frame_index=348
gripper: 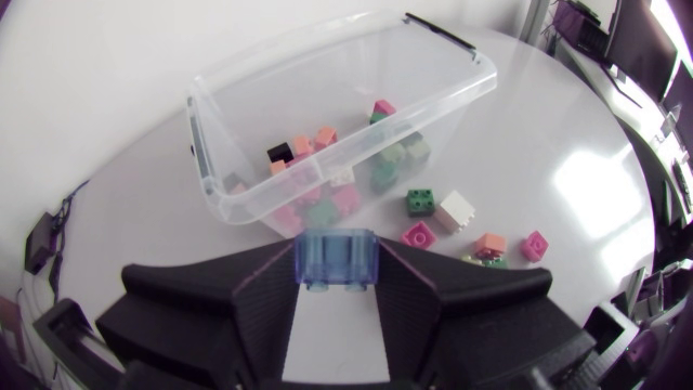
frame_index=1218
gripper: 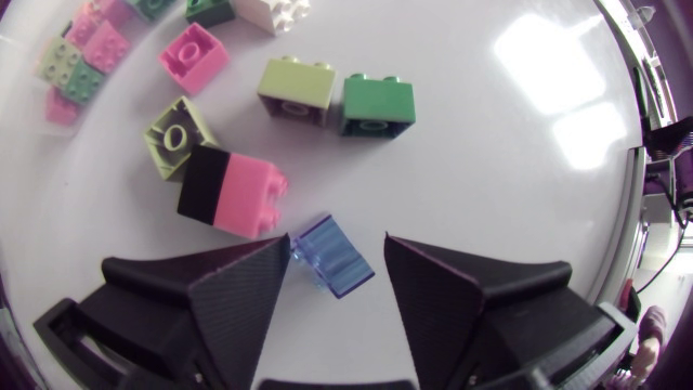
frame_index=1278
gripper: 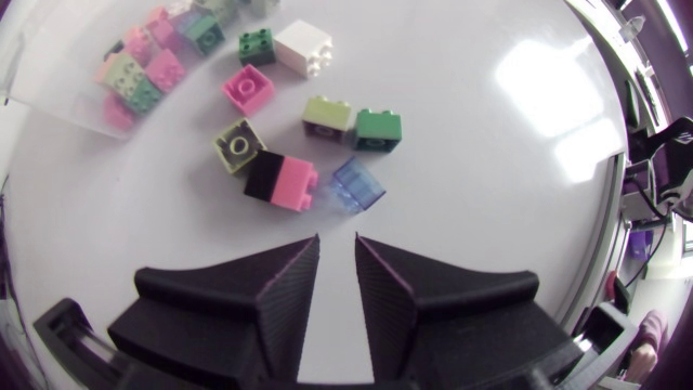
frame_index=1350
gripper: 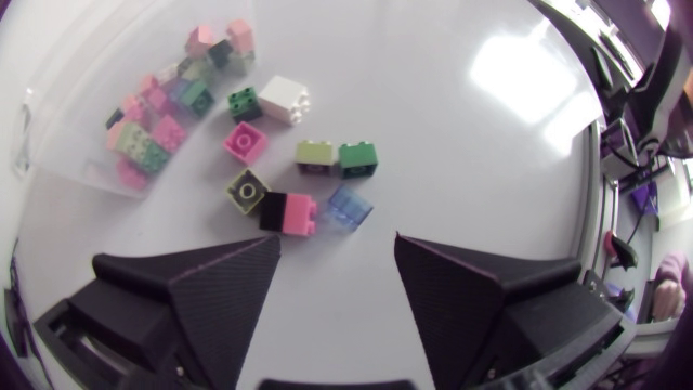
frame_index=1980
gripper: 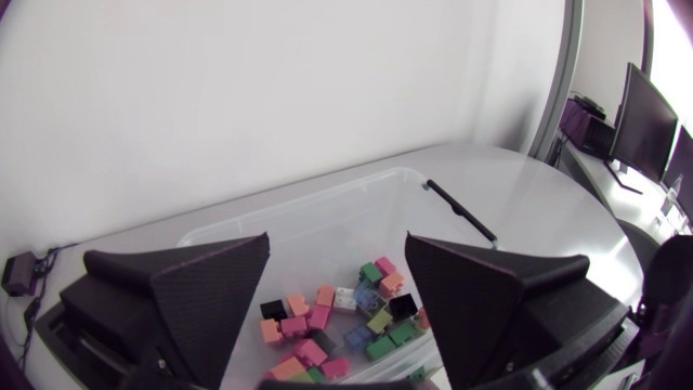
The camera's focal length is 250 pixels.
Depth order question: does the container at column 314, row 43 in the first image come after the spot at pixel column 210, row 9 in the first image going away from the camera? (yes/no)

no

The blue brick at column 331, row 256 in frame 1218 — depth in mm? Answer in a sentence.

The range from the camera to the blue brick at column 331, row 256 in frame 1218 is 94 mm.

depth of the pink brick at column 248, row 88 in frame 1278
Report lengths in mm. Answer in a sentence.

Along the camera's viewing axis, the pink brick at column 248, row 88 in frame 1278 is 184 mm out.

